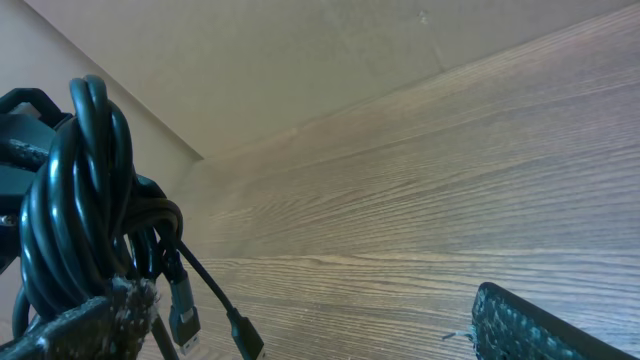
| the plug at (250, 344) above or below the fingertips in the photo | below |
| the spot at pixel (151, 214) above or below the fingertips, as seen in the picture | above |
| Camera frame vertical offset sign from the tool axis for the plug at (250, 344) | down |
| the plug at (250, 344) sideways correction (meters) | left: 0.041 |
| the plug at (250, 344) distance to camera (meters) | 0.198 |
